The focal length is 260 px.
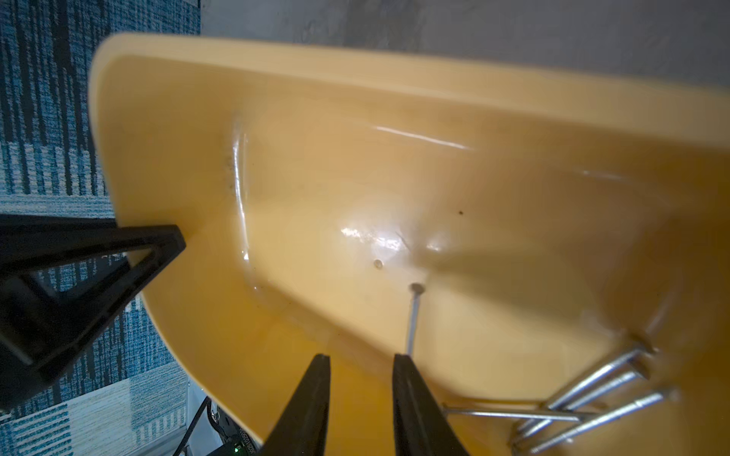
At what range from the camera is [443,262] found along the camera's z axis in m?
0.135

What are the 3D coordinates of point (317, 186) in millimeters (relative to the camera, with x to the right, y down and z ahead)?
(-25, -21, 149)

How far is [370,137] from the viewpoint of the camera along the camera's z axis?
0.412 feet

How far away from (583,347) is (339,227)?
0.422 ft

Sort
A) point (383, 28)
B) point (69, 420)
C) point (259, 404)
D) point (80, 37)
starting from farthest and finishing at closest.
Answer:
point (69, 420) → point (80, 37) → point (383, 28) → point (259, 404)

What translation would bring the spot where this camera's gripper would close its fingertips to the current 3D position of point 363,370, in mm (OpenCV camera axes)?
(1, 39, 75)

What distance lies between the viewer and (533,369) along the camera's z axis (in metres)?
0.128

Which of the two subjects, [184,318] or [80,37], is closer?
[184,318]

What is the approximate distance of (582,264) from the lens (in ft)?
0.361

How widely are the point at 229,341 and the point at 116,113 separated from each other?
13.4 cm

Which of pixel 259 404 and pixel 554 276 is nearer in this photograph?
pixel 554 276

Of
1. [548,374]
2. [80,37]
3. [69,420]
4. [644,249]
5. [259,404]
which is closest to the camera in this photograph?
[644,249]

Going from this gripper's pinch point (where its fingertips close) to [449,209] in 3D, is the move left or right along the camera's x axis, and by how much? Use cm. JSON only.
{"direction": "right", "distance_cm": 4.3}

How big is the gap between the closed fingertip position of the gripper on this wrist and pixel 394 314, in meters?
0.065

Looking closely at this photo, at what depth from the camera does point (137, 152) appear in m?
0.126

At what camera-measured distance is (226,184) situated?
0.168m

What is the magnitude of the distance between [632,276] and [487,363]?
7.5 cm

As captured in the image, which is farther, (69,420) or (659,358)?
(69,420)

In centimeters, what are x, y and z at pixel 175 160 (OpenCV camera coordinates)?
(-10.2, -3.4, 14.1)

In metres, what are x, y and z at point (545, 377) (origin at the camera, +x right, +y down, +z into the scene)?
(0.090, 0.069, 0.125)

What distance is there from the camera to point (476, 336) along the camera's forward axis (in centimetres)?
13.9

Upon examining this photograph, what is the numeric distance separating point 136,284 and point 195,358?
2.16 inches

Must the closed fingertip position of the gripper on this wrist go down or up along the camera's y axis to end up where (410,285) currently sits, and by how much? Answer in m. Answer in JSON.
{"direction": "up", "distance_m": 0.019}

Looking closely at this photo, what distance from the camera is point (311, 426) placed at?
0.068 metres

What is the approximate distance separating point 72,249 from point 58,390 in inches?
22.67

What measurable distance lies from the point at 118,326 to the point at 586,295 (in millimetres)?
684

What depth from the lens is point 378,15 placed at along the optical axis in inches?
7.16
